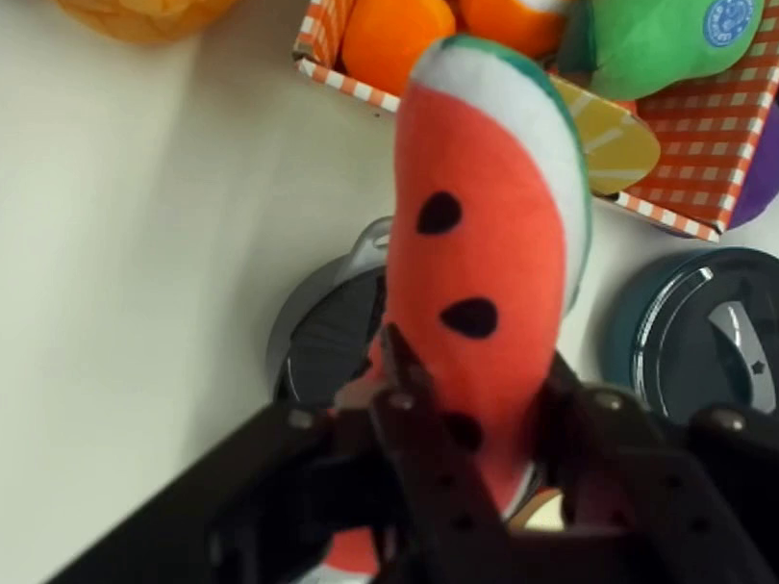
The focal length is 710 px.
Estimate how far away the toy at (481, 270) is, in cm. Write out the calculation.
Actual size ≈ 3.8 cm
Edge pixels: (387, 264), (579, 277)
Apparent size = √((579 - 387)² + (277 - 264)²) = 192 px
Distance from the camera = focal length × actual size / apparent size = 710 × 3.8 / 192 = 14.1 cm
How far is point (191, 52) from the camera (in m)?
0.33
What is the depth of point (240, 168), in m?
0.33
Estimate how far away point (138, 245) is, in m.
0.33
